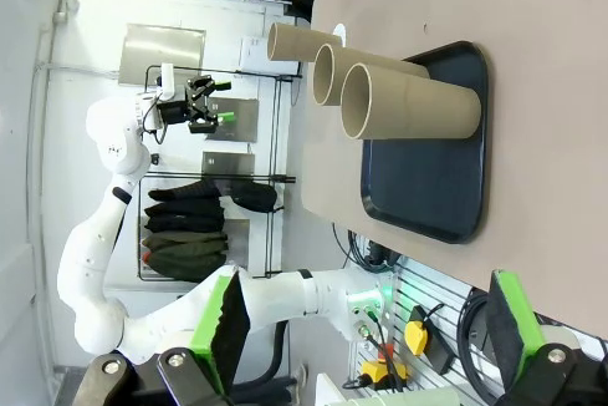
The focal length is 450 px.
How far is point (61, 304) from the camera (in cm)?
367.2
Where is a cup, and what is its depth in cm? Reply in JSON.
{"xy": [387, 103], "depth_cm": 47.8}
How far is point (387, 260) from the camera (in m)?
1.00
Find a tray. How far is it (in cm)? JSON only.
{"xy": [423, 187], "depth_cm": 65.7}
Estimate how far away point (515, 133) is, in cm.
48.7
